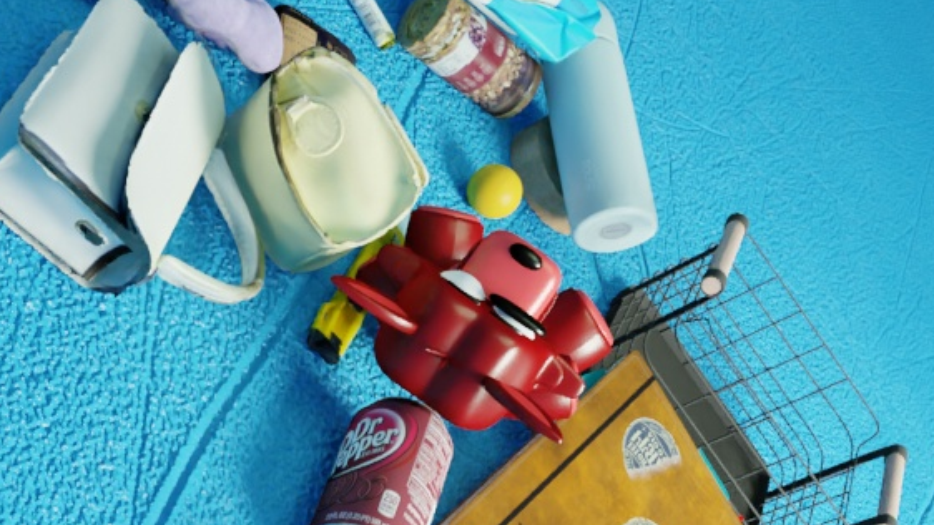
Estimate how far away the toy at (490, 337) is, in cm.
91.3
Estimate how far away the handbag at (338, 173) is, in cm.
88.9
